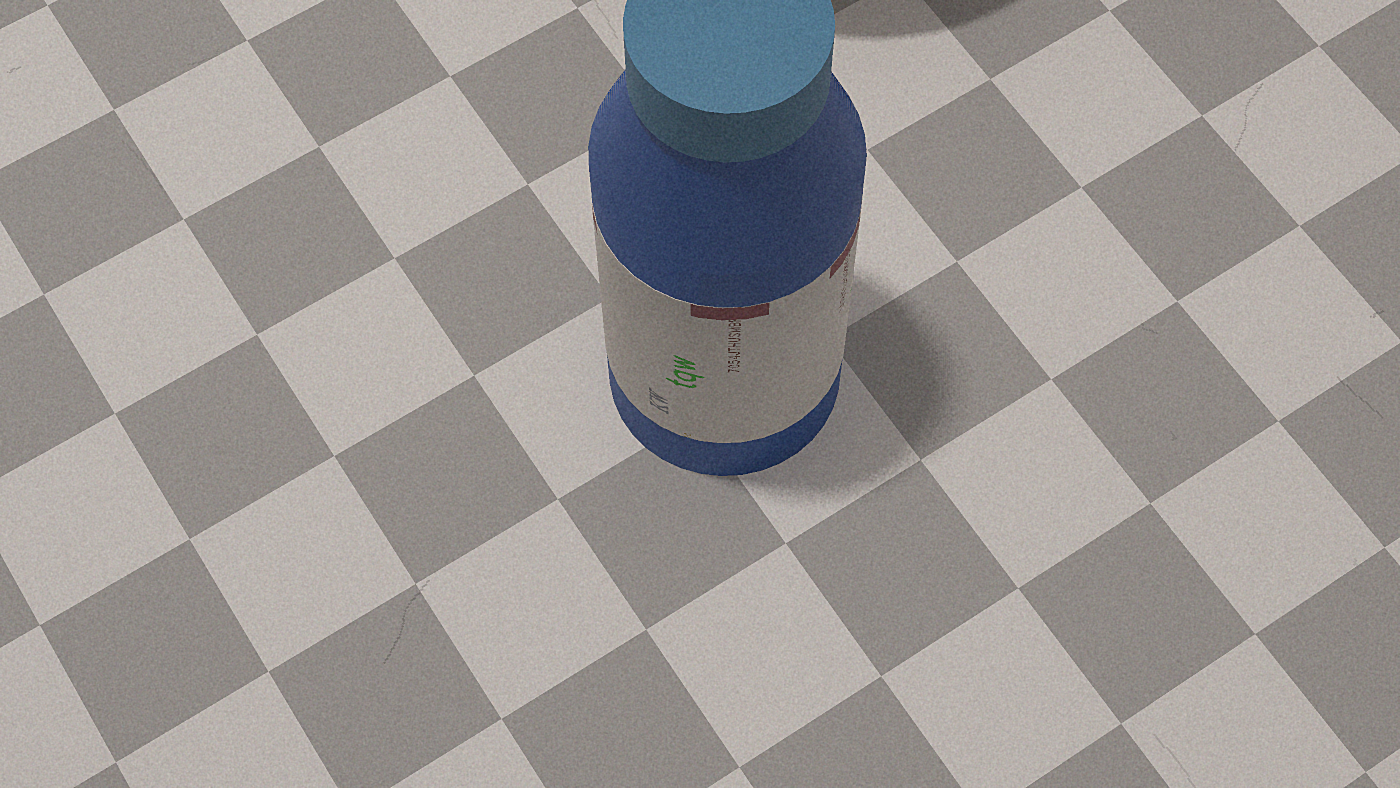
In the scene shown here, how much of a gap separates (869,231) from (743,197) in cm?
10.5

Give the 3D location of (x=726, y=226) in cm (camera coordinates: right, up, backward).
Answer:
(0.4, 2.5, -32.8)

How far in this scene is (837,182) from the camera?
33.4cm

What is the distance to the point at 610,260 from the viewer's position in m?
0.35

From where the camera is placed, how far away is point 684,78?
0.31 meters

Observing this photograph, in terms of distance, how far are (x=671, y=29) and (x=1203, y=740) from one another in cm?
16.0

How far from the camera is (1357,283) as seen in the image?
16.58 inches

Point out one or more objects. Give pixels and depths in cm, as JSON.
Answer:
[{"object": "bottle", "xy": [726, 228], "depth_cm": 32.8}]

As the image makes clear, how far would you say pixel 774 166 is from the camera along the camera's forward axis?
322mm

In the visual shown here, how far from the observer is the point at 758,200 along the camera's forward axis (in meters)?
0.33

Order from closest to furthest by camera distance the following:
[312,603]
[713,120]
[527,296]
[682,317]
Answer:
1. [713,120]
2. [682,317]
3. [312,603]
4. [527,296]

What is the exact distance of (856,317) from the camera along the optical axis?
41.9cm

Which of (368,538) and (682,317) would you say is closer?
(682,317)

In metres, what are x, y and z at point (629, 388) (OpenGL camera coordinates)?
(-0.012, 0.001, -0.390)

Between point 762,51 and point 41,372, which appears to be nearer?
point 762,51

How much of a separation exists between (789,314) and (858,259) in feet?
0.25

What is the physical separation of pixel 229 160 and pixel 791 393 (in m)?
0.13

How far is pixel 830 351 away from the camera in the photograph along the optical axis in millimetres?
380
